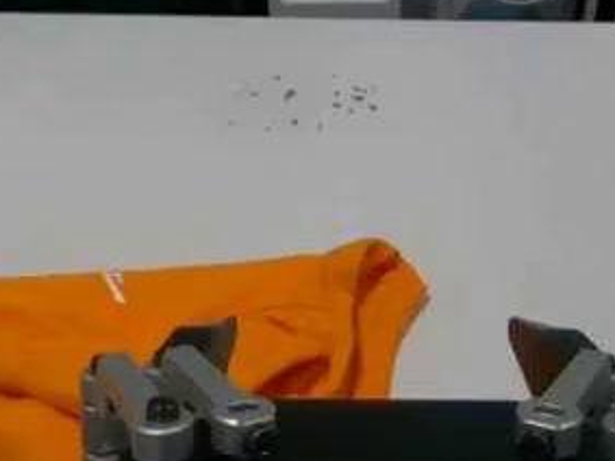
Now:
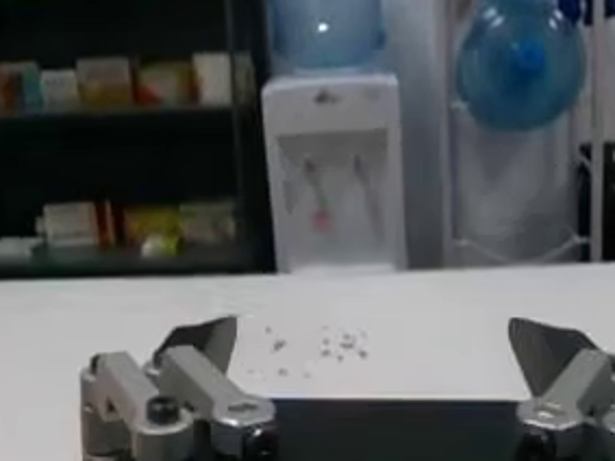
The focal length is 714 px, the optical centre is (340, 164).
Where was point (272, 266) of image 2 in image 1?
out of view
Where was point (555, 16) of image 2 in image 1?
out of view
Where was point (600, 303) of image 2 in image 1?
[607, 66]
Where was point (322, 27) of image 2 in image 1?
out of view
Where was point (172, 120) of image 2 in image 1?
out of view
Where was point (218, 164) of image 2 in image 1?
out of view
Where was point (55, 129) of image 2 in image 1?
out of view
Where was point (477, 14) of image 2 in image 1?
out of view
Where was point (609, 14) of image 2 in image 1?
out of view
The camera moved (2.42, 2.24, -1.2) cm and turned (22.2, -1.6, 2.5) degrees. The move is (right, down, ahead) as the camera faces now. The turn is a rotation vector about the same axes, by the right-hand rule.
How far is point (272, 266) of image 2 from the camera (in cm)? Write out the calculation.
In image 1: out of view, so can't triangulate
Depth ≈ 184.2 cm
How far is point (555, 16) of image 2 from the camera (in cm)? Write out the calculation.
In image 1: out of view, so can't triangulate
Depth ≈ 143.0 cm
